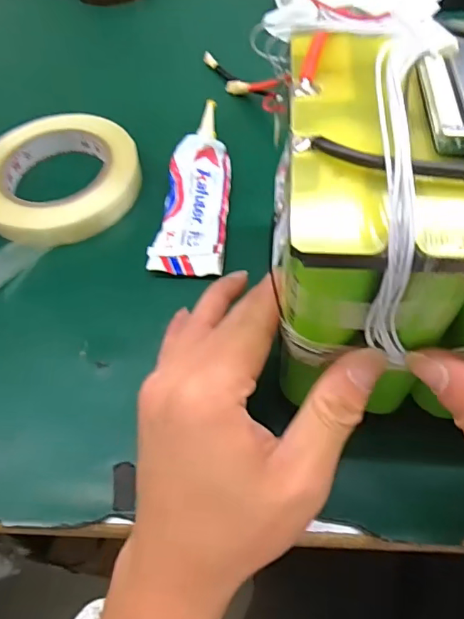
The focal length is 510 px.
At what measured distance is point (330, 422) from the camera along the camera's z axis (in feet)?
0.679

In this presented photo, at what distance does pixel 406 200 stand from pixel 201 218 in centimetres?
21.1

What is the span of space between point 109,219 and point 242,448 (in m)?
0.221

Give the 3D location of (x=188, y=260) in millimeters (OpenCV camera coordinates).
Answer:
(-29, -33, 334)

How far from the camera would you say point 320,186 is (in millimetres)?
175

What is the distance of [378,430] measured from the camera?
37.6 centimetres

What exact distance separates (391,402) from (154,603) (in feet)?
0.493

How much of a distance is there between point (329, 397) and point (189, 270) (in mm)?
153

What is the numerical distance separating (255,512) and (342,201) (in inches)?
4.67

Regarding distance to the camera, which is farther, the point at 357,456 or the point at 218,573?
the point at 357,456

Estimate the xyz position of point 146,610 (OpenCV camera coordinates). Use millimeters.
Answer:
(-34, 118, 211)

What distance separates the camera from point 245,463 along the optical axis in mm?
195

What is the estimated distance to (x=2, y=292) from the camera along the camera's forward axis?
33.2 centimetres

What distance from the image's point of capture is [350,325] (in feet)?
0.667

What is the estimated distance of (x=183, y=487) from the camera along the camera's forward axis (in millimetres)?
199

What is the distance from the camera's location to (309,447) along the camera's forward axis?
0.205m

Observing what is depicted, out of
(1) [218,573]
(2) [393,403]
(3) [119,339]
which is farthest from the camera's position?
(3) [119,339]

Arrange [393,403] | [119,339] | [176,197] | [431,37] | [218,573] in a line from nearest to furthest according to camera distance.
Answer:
[431,37] < [218,573] < [393,403] < [119,339] < [176,197]

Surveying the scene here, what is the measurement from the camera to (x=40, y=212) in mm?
352

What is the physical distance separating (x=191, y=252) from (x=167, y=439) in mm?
160

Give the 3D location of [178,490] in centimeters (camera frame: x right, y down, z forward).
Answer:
(-2.1, 6.9, 20.0)

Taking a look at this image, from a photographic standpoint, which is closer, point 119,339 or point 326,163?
point 326,163
